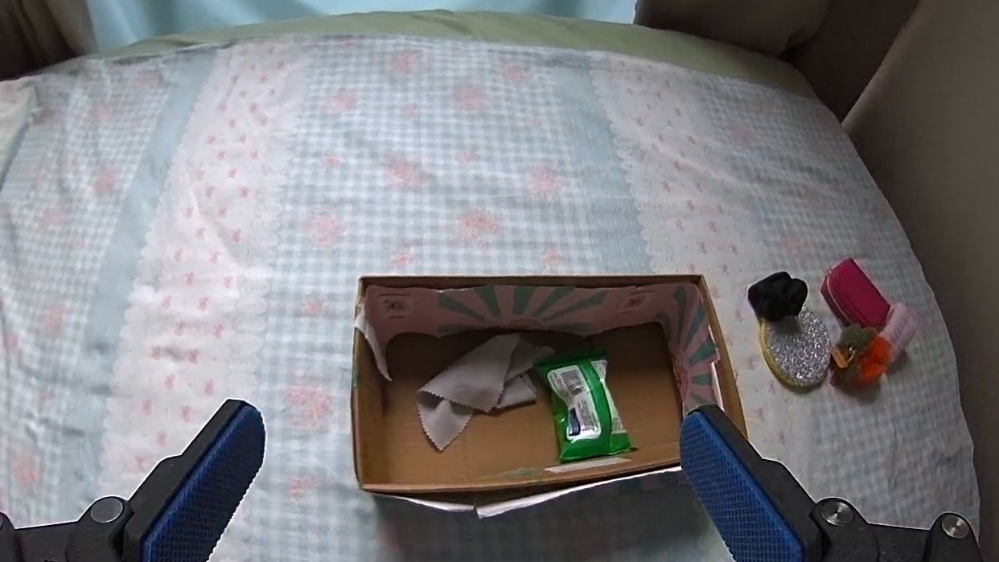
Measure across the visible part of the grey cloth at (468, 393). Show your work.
Physical size ≈ 14.2 cm
Edge pixels: (421, 419), (551, 348)
Size in pixels = √((551 - 421)² + (419 - 348)²) = 148 px
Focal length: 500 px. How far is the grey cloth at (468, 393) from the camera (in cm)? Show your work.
Distance = focal length · physical size / size in pixels = 500 · 14.2 / 148 = 48.0 cm
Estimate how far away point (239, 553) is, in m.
0.355
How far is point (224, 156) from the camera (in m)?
0.575
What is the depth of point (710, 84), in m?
0.724
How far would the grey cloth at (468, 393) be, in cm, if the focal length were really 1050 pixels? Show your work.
Distance = focal length · physical size / size in pixels = 1050 · 14.2 / 148 = 100.7 cm
